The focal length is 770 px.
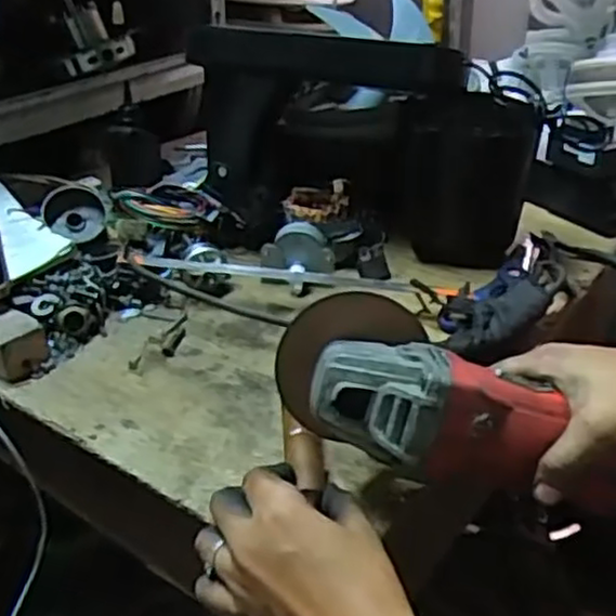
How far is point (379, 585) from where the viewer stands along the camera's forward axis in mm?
377

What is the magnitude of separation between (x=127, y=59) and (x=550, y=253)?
0.58 metres

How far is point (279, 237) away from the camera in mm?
694

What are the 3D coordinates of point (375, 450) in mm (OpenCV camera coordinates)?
(38, 80, 437)

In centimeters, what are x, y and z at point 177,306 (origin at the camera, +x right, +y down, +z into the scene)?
(-11.4, -0.1, 67.4)

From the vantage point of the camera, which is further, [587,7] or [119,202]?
[587,7]

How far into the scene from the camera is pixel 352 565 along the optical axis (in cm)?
38.0

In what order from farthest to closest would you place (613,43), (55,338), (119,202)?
1. (613,43)
2. (119,202)
3. (55,338)

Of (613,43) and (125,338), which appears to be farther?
(613,43)

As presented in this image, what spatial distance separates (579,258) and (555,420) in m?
0.38

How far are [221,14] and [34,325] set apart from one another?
0.71 metres

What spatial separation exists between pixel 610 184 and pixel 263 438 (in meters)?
0.47

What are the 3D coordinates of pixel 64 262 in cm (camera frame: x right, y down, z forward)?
(-20.7, -3.9, 65.4)

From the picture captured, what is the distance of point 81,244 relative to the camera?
0.70m

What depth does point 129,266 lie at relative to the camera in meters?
0.67

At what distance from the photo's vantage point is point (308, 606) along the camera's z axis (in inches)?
14.68

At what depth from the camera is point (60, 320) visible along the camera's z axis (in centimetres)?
61.6

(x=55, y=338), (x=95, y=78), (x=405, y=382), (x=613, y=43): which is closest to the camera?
(x=405, y=382)

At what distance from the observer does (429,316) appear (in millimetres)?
661

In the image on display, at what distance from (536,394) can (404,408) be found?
0.08m

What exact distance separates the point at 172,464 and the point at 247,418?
6.8 centimetres

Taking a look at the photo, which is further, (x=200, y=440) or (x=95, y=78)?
(x=95, y=78)

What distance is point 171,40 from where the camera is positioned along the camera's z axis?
1055 millimetres
